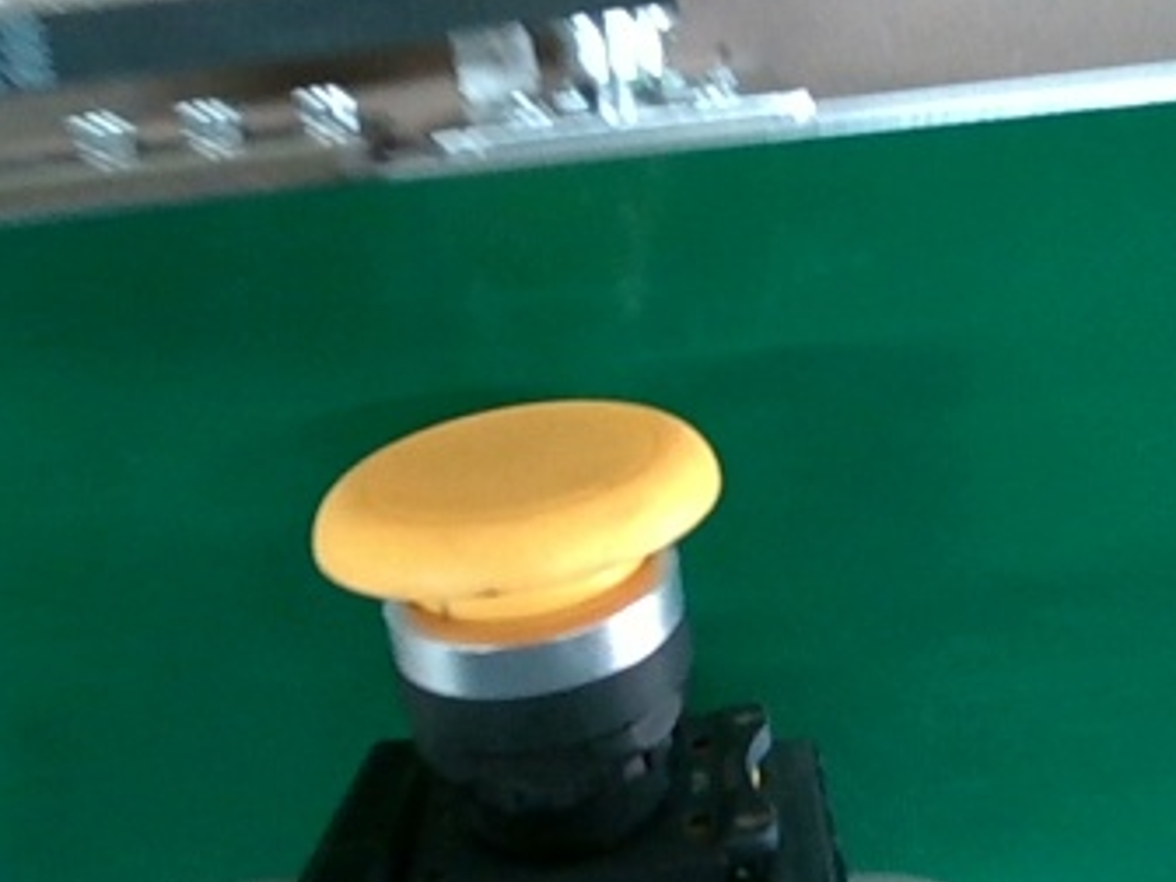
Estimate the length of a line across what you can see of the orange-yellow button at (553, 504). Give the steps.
Physical span ≈ 3.9 cm
Edge pixels: (316, 557), (716, 468)
Apparent span = √((716 − 316)² + (557 − 468)²) = 410 px
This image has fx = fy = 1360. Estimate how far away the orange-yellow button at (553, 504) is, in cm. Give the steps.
Depth = focal length × physical span ÷ apparent span = 1360 × 3.9 ÷ 410 = 12.9 cm
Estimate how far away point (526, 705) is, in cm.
12.4
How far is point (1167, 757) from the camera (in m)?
0.19
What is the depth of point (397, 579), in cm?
12.4
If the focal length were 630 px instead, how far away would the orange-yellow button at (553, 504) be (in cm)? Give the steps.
Depth = focal length × physical span ÷ apparent span = 630 × 3.9 ÷ 410 = 6.0 cm
